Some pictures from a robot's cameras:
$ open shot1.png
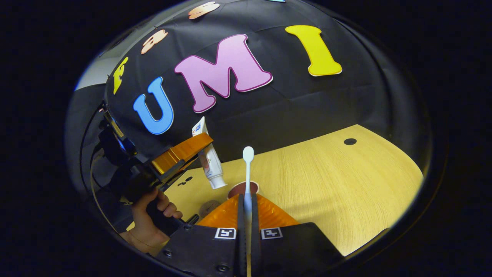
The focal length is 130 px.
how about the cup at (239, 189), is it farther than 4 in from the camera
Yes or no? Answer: Yes.
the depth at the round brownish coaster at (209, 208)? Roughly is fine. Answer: 14 in.
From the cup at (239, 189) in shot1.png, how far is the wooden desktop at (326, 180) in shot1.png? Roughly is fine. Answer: 9 in.
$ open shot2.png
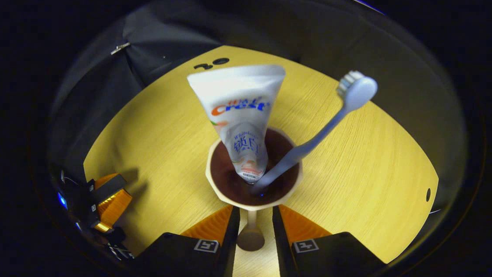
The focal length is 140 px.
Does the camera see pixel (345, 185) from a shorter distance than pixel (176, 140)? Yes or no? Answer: Yes.
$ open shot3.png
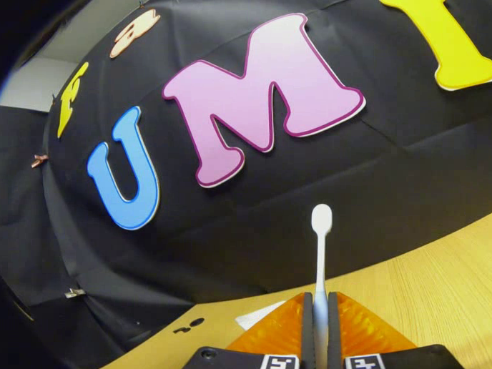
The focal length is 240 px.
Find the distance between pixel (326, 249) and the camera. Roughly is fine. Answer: 17 in.
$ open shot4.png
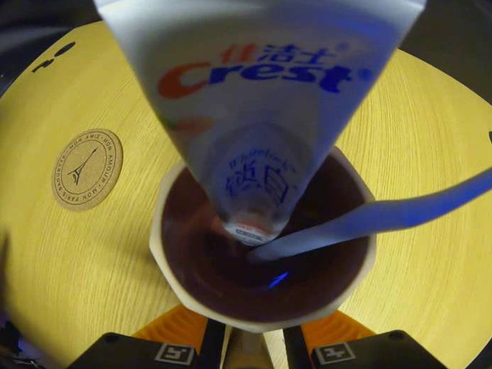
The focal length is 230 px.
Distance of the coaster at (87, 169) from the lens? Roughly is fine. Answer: 7 in.
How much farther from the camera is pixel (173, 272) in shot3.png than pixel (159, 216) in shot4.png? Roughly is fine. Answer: 23 in.
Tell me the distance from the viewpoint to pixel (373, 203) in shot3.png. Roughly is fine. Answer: 14 in.
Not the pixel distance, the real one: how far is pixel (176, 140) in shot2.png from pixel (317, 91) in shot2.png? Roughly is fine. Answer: 13 in.
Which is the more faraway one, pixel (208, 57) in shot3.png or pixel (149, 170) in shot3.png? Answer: Pixel (149, 170) in shot3.png.
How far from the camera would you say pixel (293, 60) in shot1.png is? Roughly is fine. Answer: 14 in.
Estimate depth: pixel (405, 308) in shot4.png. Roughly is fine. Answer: 5 in.
